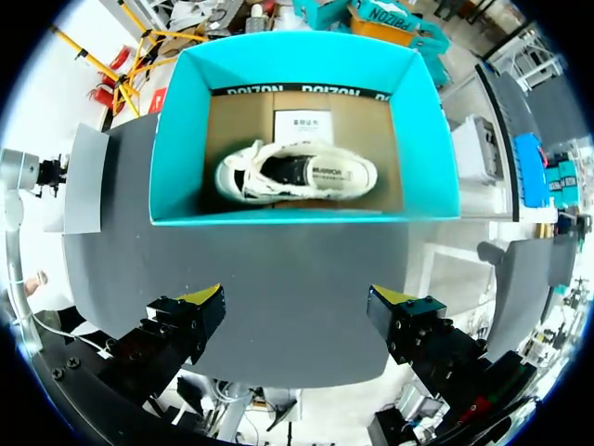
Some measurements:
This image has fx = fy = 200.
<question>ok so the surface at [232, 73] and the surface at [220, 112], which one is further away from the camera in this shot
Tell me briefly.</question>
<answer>That's the surface at [220, 112].</answer>
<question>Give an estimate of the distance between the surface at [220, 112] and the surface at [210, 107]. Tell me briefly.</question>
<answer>About 3.1cm, straight-line.</answer>
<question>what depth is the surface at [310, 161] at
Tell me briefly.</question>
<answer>The depth is 25.4cm.</answer>
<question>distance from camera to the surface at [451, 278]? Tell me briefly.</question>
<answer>The surface at [451, 278] sits about 38.1cm away.</answer>
